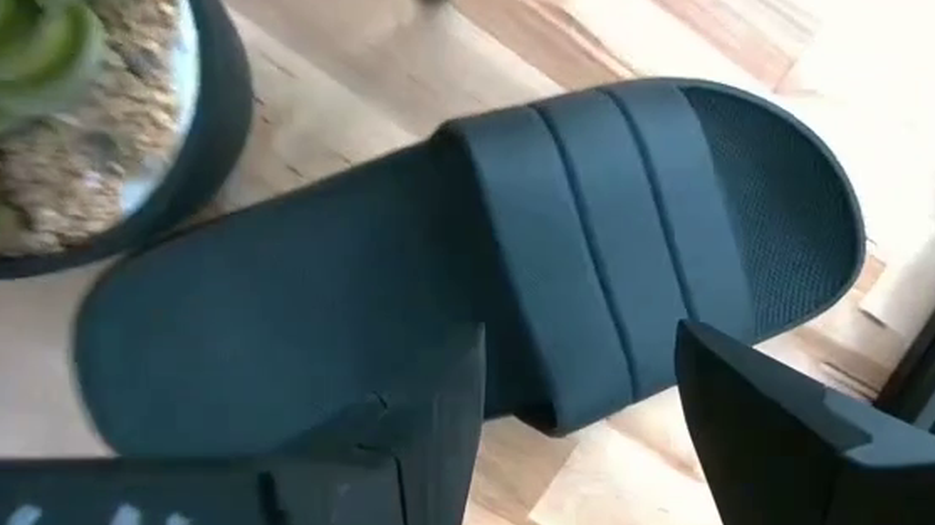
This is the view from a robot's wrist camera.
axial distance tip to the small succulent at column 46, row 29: 2.1 cm
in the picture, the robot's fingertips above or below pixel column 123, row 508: above
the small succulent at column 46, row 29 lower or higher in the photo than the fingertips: higher
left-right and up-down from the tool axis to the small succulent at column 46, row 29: 10.9 cm to the left, 5.9 cm up
